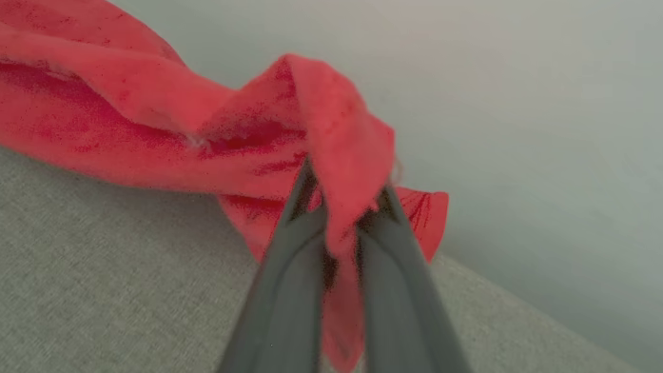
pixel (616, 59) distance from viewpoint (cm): 26.8
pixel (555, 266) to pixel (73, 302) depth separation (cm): 20.7
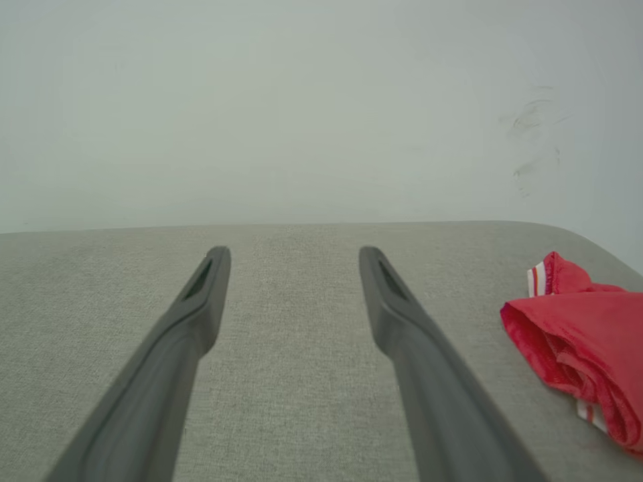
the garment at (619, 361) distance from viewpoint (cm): 20.5
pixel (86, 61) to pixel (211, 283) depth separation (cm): 48.1
